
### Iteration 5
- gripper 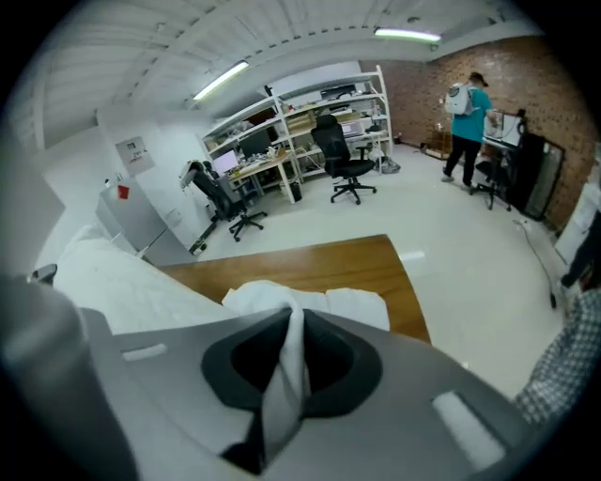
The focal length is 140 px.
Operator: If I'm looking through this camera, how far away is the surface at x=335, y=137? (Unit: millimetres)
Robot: ~1178 mm

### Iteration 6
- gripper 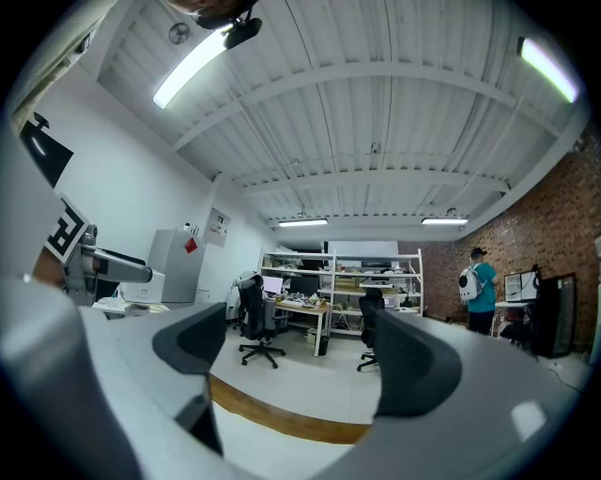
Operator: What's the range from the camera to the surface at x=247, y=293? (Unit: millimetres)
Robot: ~1305 mm
